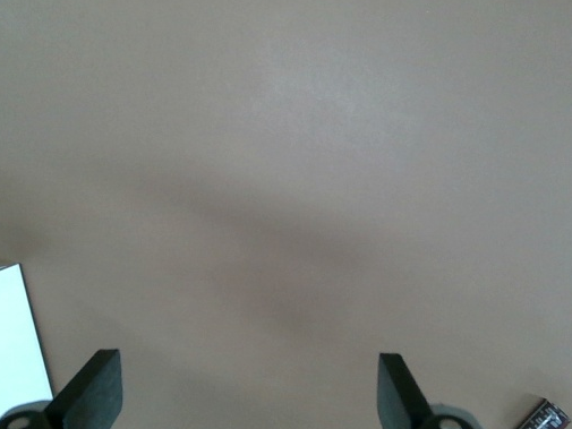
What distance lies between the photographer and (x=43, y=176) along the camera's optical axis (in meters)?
0.510

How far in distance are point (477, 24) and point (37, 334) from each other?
627 mm

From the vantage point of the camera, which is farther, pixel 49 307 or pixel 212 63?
pixel 49 307

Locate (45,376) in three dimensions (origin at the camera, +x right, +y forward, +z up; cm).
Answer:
(-30.0, 54.6, -20.3)

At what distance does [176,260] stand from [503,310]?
385mm

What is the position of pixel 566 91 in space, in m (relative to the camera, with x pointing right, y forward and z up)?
(0.301, 0.466, 0.133)

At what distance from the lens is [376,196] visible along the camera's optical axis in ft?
1.621

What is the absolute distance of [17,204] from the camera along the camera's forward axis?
0.517 metres

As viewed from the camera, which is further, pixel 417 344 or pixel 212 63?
pixel 417 344

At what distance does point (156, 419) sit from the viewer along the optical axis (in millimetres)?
554

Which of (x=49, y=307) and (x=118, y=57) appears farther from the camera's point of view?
(x=49, y=307)

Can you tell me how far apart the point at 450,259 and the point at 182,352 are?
1.103ft

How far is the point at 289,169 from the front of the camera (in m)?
0.494

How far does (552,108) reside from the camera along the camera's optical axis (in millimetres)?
469

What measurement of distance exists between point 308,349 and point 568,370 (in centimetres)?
30.5

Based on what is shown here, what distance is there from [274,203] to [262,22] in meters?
0.199

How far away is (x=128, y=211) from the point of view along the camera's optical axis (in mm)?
511

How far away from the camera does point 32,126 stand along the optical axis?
1.644 ft

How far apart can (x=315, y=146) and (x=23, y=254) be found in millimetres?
375

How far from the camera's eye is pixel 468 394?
1.729 ft

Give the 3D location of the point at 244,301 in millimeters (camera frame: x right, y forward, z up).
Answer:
(-50, 522, -103)
